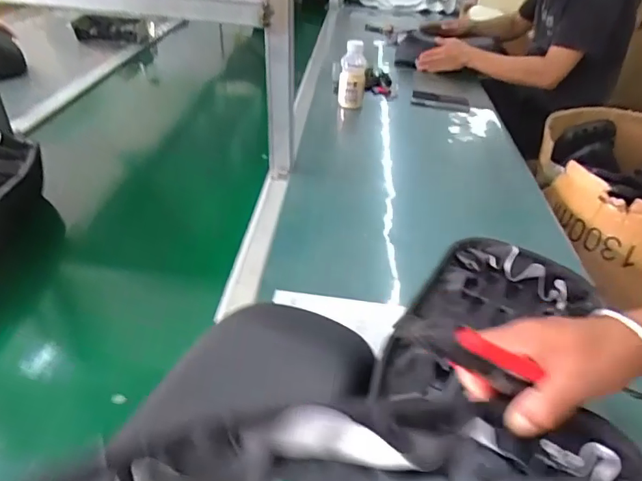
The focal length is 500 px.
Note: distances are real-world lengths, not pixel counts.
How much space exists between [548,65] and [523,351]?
143.2cm

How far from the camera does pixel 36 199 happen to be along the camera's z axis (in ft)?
2.843

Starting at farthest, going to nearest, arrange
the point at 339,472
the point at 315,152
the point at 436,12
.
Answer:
the point at 436,12 > the point at 315,152 > the point at 339,472

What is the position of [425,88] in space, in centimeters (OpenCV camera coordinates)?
(31.0, -45.1, 145.0)

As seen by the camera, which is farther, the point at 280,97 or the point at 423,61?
the point at 423,61

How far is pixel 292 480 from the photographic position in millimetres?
278

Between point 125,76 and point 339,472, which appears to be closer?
point 339,472

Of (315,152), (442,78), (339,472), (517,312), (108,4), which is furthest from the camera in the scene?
(442,78)

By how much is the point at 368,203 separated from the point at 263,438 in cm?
62.1

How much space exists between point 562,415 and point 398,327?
9.02 inches

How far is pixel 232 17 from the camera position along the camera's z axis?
2.695 ft

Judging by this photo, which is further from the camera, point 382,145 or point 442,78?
point 442,78

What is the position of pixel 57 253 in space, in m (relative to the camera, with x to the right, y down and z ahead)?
(-0.473, 0.024, 0.940)

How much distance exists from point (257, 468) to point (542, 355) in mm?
186

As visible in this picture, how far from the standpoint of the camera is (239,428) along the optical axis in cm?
29.8

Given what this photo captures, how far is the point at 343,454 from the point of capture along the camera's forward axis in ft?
0.957

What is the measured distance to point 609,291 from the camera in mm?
927

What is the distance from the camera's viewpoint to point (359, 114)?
1291 millimetres

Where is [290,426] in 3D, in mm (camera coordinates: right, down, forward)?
(-18, 110, 298)

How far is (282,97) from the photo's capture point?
868 mm

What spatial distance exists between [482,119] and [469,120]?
5.9cm

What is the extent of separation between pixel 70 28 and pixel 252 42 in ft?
3.549

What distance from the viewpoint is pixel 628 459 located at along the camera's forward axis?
11.22 inches
